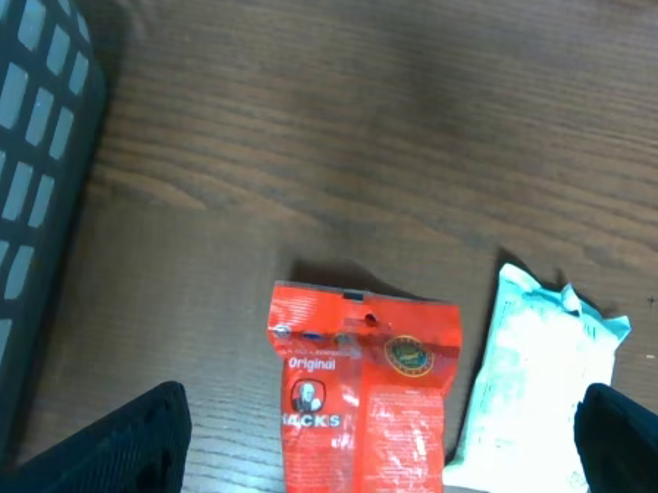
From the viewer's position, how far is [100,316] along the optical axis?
295 mm

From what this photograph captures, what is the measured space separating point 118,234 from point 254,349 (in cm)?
10.8

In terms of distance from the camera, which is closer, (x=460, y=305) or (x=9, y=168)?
(x=9, y=168)

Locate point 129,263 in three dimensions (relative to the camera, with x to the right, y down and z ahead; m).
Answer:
(-0.118, 0.010, 0.299)

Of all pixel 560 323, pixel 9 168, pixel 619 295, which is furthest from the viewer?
pixel 619 295

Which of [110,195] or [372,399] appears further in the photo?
[110,195]

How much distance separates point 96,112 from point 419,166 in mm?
201

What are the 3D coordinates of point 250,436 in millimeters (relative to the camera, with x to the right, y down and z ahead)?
(-45, 110, 283)

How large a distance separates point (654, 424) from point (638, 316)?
0.862 feet

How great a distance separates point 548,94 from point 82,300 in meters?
0.323

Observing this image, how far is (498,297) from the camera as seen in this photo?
28.2 centimetres

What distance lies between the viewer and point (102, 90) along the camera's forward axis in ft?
1.002

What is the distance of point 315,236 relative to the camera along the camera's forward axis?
0.298 meters

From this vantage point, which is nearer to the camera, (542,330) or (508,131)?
(542,330)

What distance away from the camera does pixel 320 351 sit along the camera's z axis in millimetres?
255

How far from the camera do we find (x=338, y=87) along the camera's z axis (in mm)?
312

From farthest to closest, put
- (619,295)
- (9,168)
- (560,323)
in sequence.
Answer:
1. (619,295)
2. (560,323)
3. (9,168)

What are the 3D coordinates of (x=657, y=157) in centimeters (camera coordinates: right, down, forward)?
(22.3, -6.0, 30.0)

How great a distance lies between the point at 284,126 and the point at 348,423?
0.183m

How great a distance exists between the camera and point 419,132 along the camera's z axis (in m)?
0.306

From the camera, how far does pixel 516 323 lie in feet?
0.895

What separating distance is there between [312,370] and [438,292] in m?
0.094

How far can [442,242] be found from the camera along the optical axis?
11.65 inches
